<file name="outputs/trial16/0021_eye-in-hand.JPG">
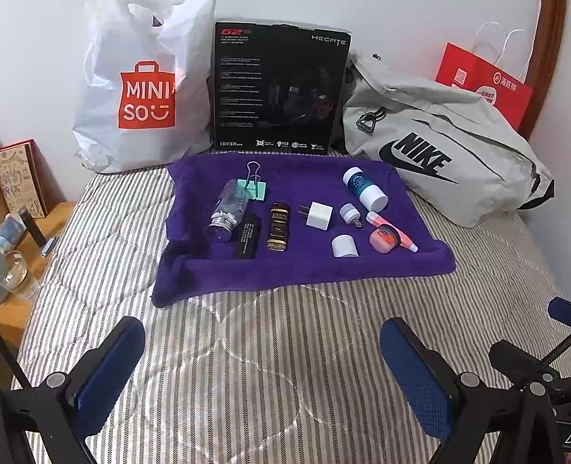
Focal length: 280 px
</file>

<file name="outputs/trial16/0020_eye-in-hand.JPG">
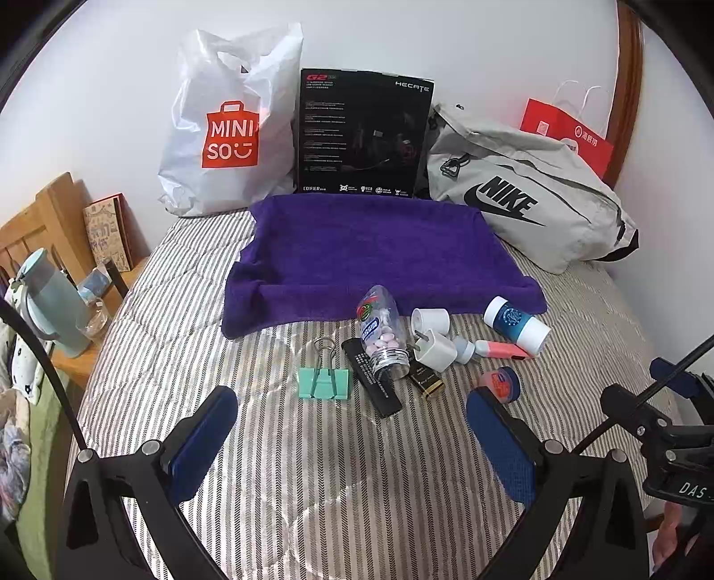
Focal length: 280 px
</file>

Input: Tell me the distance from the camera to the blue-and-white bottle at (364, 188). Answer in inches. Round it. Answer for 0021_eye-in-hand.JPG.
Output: 16
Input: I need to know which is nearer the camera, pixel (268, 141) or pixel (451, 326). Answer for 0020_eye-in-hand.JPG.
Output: pixel (451, 326)
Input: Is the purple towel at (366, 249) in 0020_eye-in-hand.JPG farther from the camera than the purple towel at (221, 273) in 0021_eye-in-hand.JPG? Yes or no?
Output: yes
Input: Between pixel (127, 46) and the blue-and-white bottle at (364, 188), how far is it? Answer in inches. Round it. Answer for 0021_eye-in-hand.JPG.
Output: 16
